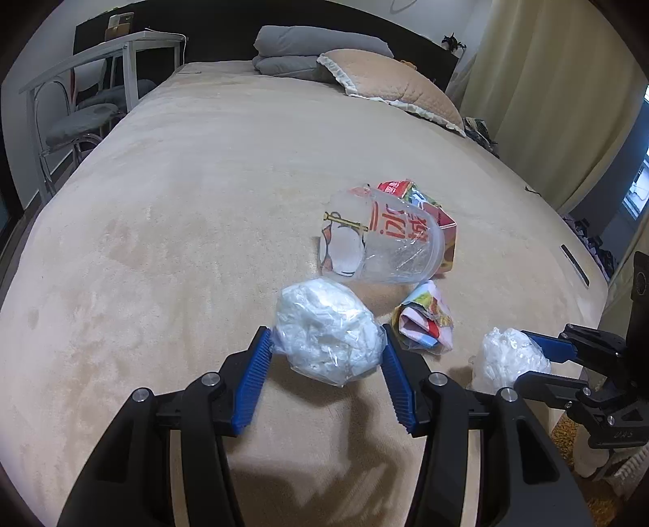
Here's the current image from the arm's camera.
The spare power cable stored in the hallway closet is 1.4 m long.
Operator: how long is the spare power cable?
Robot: 1.4 m
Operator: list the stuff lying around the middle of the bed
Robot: plastic wads, clear cup, colorful wrapper, red box
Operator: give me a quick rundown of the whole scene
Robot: A black gripper with blue pads is holding a crumpled white plastic wad over a beige bed. A clear printed cup, a colorful wrapper and a red box lie just beyond it, and a second gripper at the right is near another white wad. Pillows sit at the head of the bed, with a desk and stool on the left and curtains on the right.
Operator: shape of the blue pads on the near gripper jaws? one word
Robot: rectangular
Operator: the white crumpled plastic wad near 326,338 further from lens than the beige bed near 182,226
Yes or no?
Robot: no
